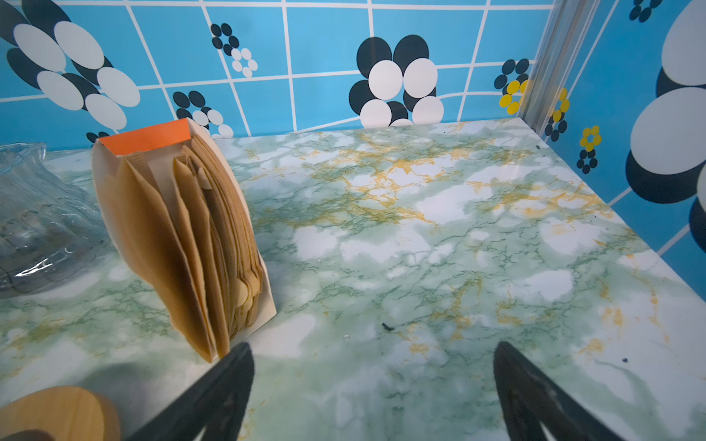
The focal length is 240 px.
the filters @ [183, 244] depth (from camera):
15 cm
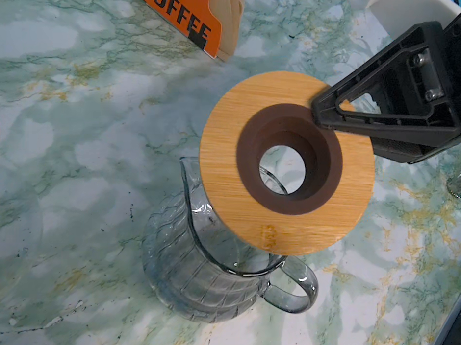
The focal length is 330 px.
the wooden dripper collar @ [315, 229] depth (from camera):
18 cm
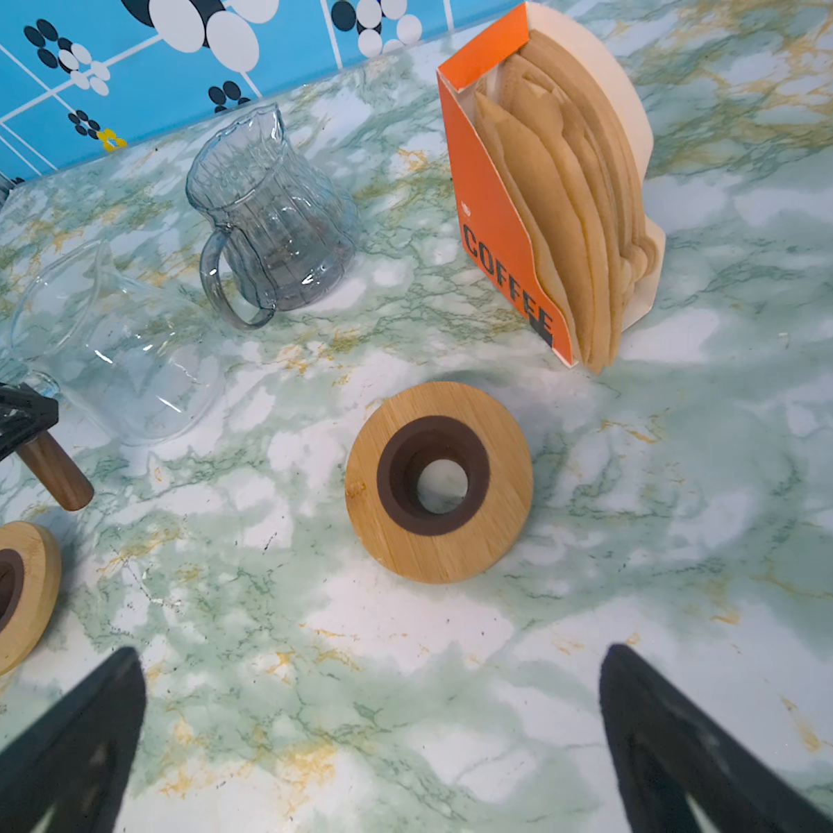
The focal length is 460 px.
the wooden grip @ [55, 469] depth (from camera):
30 cm
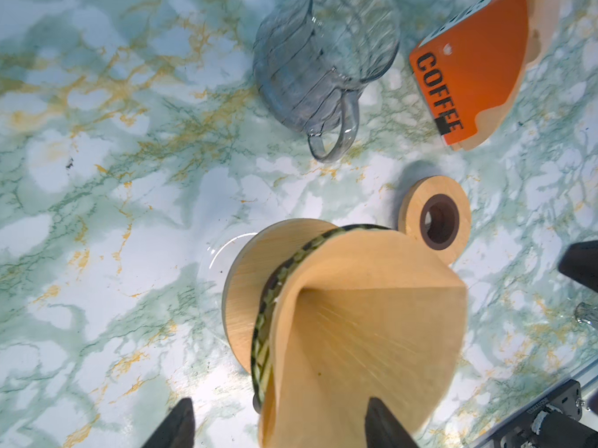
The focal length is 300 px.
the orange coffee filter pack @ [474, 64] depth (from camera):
29 cm
